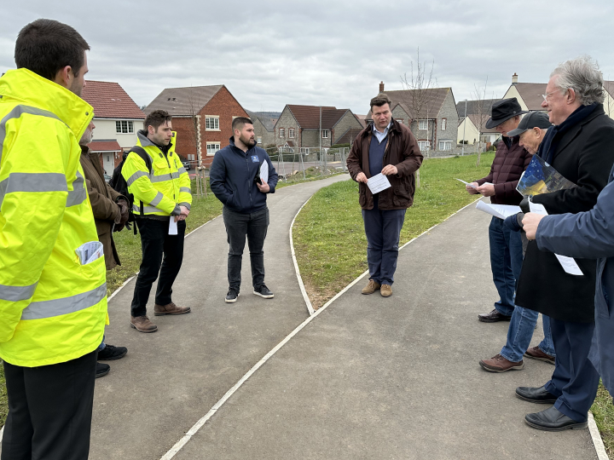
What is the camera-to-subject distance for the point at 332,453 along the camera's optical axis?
10.1 ft

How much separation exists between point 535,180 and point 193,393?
316cm

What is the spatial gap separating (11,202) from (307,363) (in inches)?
116

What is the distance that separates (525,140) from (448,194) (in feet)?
41.0

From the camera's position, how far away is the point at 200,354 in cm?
474

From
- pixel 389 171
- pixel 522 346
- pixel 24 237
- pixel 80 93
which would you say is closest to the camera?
pixel 24 237

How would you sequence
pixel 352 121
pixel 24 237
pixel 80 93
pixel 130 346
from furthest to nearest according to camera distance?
pixel 352 121, pixel 130 346, pixel 80 93, pixel 24 237

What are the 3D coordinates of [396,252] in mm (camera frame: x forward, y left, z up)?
(6249, -1197, -302)

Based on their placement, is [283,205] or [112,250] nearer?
[112,250]

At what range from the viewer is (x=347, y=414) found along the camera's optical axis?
3.51 meters

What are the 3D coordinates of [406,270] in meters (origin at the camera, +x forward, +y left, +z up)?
(7.16, -1.53, -0.62)

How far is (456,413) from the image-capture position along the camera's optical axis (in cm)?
348

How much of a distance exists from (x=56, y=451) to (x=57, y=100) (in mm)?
1661

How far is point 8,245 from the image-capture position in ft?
6.52

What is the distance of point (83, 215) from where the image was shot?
235 cm

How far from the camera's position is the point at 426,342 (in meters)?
4.74

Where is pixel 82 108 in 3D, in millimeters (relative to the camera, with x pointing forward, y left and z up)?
(2293, 1082, 586)

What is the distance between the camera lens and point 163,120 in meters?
5.38

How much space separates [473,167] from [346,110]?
166 feet

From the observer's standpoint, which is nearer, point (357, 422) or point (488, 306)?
point (357, 422)

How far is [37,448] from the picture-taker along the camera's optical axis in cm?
228

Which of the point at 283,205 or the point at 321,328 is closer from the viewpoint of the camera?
the point at 321,328

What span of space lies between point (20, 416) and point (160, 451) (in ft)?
3.65
